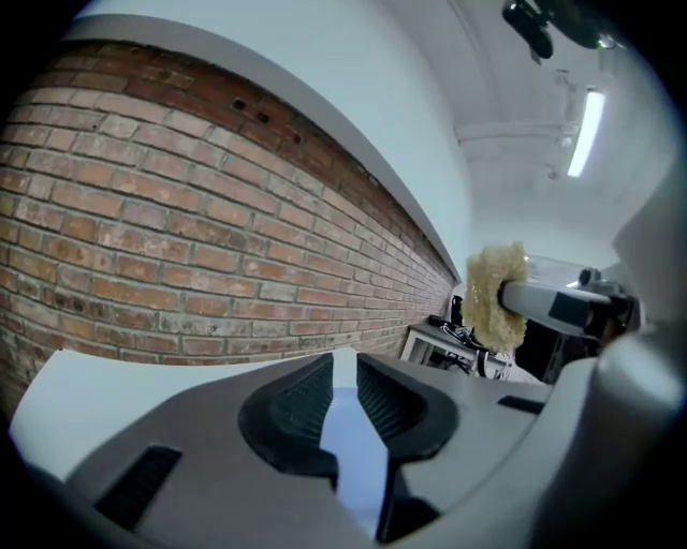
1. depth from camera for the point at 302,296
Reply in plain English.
Maybe 0.521m.
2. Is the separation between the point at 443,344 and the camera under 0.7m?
No
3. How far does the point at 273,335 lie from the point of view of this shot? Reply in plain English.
Approximately 0.471m.
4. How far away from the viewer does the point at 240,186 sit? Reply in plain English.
Somewhere near 0.337m.
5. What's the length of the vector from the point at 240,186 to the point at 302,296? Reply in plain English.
My estimate is 0.366m.
